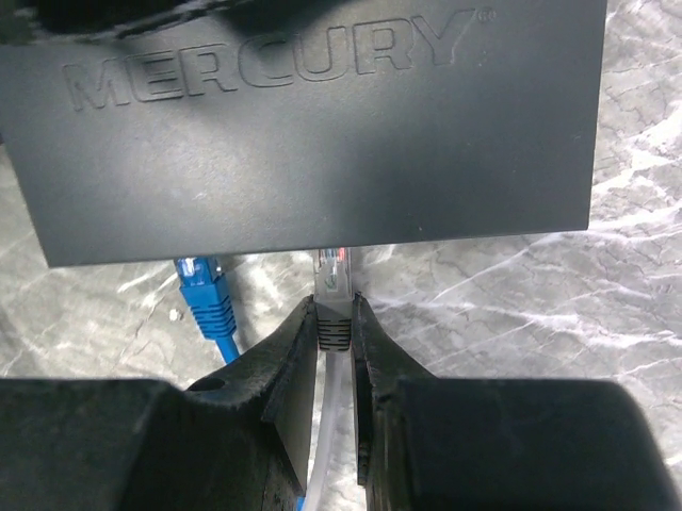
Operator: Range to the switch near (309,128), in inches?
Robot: About 4.2 in from the camera.
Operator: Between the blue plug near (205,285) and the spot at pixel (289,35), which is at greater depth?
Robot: The blue plug near (205,285), by depth.
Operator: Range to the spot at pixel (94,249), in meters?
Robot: That's 0.126 m.
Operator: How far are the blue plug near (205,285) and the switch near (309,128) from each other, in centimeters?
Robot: Estimated: 6.4 cm.
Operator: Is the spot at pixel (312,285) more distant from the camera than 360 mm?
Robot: no
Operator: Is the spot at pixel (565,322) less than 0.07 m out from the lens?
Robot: no
